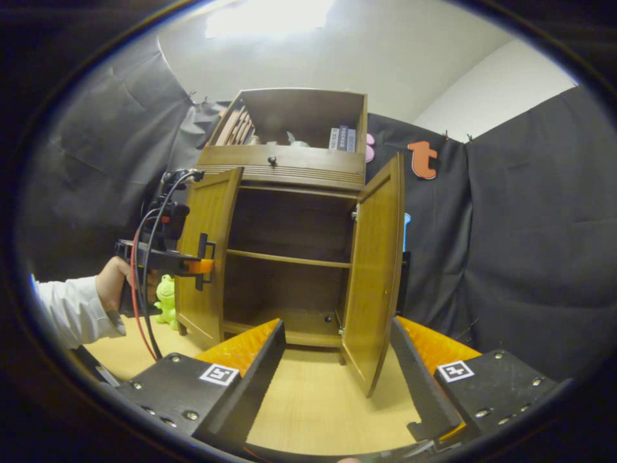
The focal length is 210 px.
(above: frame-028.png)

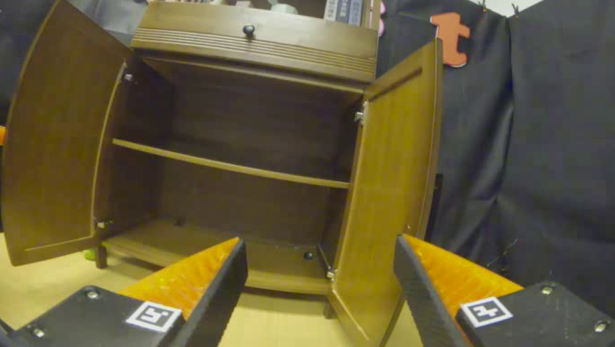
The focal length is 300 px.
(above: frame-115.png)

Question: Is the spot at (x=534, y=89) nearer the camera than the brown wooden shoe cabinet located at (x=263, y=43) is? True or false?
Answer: False

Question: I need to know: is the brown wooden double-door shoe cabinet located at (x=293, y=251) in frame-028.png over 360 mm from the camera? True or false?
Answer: True

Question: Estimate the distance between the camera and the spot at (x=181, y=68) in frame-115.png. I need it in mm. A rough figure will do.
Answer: The camera is 572 mm from the spot at (x=181, y=68) in frame-115.png.

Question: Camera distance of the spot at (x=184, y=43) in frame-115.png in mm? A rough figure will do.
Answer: Depth: 508 mm.

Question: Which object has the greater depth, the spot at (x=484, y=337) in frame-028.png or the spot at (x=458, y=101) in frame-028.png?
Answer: The spot at (x=458, y=101) in frame-028.png.

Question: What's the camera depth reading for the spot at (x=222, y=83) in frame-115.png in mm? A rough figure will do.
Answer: It's roughly 692 mm from the lens.

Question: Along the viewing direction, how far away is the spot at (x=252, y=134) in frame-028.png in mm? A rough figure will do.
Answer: 963 mm or so.

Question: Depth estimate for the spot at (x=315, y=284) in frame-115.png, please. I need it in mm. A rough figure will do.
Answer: Close to 619 mm.

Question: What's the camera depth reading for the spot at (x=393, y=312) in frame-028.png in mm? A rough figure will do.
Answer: 250 mm, roughly.

